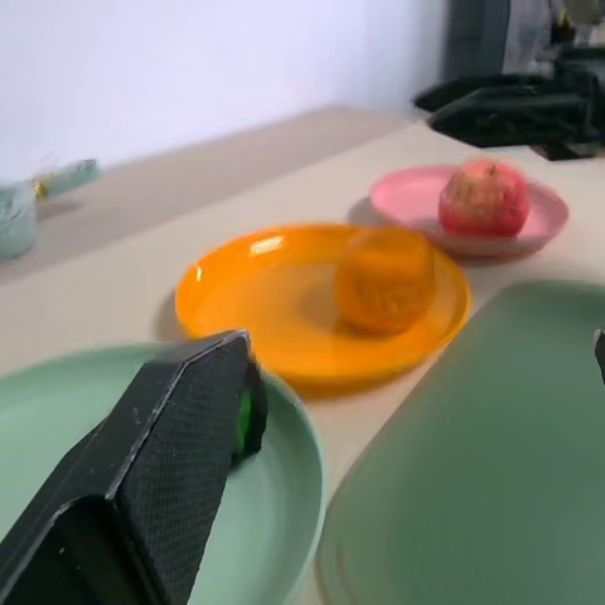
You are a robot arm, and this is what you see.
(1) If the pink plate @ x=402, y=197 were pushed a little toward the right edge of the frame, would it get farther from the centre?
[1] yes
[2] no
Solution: 1
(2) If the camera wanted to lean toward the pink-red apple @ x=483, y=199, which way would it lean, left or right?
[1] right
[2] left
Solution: 1
